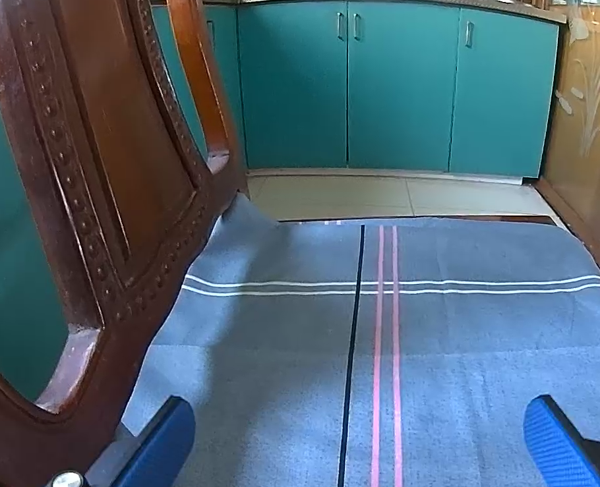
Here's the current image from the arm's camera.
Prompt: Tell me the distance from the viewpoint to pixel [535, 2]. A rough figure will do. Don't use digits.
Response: Fifty-six inches

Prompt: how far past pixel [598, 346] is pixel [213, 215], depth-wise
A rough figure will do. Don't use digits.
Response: Four inches

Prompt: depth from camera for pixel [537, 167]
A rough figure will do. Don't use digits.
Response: Sixty inches

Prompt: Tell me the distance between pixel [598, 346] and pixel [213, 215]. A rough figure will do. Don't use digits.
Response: Fourteen inches

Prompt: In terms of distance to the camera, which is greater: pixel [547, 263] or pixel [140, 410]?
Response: Pixel [547, 263]

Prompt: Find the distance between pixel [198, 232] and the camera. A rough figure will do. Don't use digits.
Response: Thirteen inches

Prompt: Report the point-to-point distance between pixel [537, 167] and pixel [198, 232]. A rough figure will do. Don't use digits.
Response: Sixty-five inches

